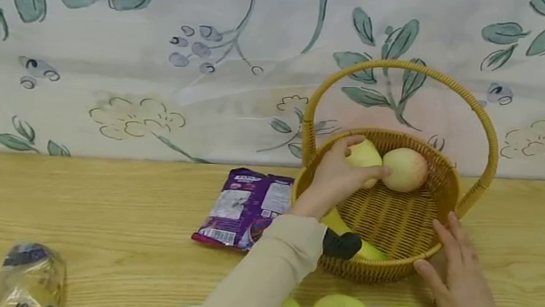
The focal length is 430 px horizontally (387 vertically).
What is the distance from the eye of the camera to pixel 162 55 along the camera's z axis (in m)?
0.569

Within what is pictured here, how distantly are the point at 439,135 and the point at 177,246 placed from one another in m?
0.430

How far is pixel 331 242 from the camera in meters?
0.448

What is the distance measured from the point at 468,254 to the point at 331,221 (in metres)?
0.173

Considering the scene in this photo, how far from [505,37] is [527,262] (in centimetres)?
34.8

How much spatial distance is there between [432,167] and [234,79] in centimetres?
33.5

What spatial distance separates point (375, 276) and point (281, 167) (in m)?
0.249

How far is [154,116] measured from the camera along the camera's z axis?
0.653 m

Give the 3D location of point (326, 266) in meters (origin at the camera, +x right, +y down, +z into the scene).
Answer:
(0.071, 0.166, 0.564)

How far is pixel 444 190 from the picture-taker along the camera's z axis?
612 millimetres

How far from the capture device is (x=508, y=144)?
0.636 meters

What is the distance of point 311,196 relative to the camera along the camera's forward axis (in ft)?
1.489

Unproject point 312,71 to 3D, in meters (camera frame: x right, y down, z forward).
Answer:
(0.054, -0.123, 0.581)

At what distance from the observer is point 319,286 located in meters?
0.553

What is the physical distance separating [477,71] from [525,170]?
237mm

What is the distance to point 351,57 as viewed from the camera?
554mm

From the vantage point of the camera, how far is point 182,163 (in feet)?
2.407

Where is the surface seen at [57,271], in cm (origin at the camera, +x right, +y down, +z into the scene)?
(-25.0, 15.6, 55.4)
